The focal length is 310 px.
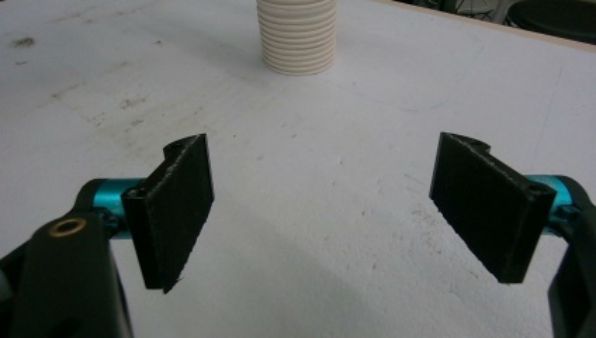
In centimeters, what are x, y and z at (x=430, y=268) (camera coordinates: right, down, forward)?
(6.9, 5.1, 15.7)

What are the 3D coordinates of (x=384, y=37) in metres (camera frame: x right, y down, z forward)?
(0.096, -0.146, 0.338)

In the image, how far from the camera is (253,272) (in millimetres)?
157

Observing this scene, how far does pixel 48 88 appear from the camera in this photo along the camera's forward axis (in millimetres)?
280

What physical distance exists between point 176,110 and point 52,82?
0.140 metres

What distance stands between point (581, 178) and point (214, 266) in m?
0.233

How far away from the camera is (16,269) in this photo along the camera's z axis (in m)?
0.064

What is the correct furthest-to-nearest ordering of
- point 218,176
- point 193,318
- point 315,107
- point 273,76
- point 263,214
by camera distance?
point 273,76 → point 315,107 → point 218,176 → point 263,214 → point 193,318

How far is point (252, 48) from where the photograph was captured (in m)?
0.325

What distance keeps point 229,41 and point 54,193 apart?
0.742 feet

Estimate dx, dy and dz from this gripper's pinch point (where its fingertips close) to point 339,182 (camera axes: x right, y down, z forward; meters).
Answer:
(0.018, 0.002, 0.085)

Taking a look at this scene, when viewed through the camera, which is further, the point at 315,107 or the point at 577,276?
the point at 315,107

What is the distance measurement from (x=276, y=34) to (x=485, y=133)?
186mm

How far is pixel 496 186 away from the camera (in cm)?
7.9

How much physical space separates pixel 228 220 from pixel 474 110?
209mm

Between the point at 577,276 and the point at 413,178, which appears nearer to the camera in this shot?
the point at 577,276

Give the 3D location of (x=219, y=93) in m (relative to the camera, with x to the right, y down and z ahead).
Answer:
(-0.068, -0.066, 0.268)

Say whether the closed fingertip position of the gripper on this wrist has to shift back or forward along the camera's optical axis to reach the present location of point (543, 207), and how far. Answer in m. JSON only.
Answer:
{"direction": "back", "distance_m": 0.043}

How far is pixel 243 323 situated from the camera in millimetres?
141

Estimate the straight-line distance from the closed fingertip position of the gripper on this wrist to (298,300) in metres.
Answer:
0.068

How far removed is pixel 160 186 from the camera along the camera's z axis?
7.6cm

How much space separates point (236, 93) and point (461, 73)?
207mm

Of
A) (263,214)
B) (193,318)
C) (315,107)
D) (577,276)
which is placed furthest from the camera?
(315,107)

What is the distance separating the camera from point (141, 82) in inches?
11.14

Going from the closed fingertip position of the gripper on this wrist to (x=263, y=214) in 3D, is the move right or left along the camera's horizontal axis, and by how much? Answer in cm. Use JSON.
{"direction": "left", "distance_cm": 2.9}

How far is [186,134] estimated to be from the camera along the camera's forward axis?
0.759 ft

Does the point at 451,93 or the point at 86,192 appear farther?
the point at 451,93
